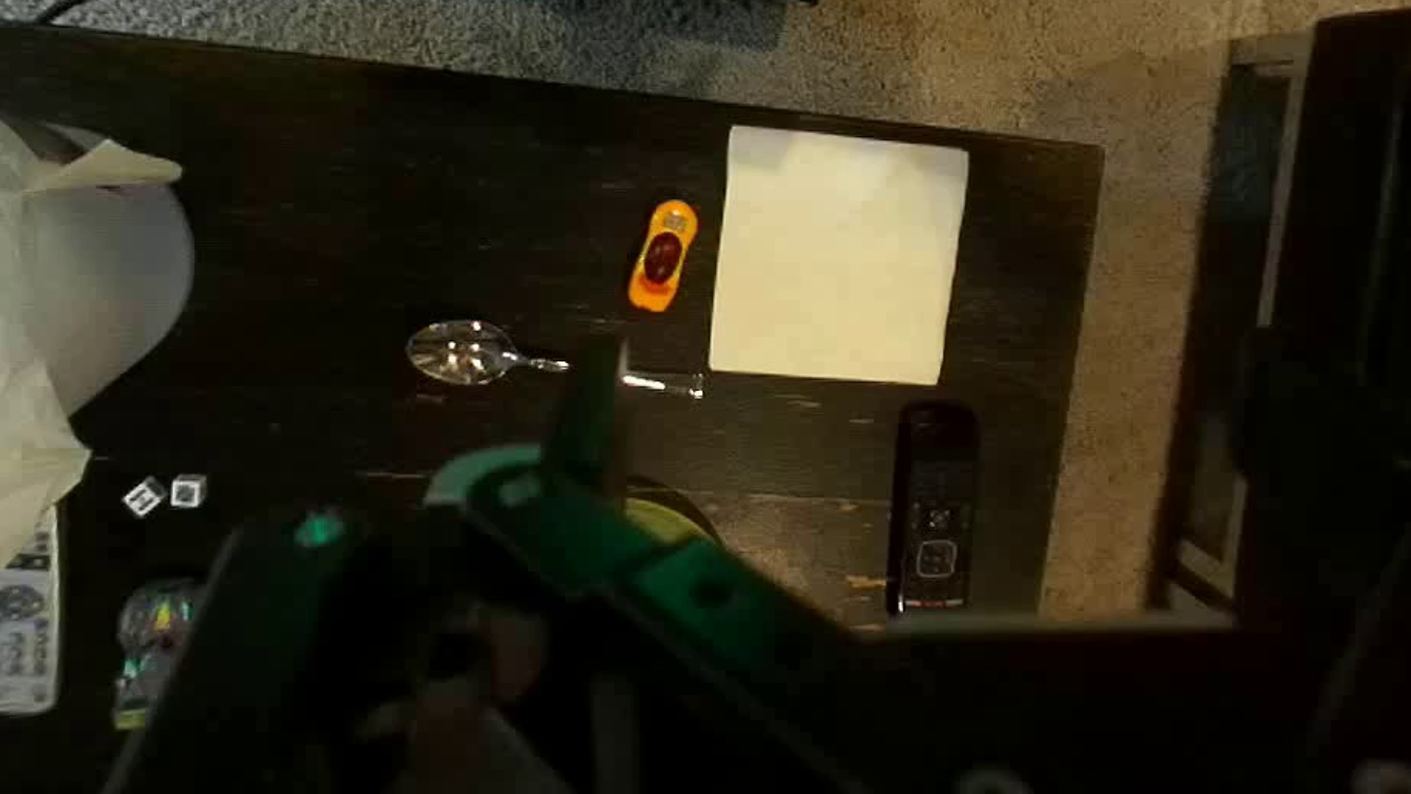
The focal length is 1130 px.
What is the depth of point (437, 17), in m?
1.106
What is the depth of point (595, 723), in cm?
9.9
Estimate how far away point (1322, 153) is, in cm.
107.0
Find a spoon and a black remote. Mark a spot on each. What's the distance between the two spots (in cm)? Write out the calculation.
Spoon: at (462, 351), depth ≈ 74.0 cm
Black remote: at (936, 471), depth ≈ 78.4 cm
Gap across the image ≈ 33.0 cm
Depth gap = 78.4 - 74.0 = 4.4 cm
Total distance = sqrt(gap across the image^2 + depth gap^2) = sqrt(33.0^2 + 4.4^2) = 33.3 cm
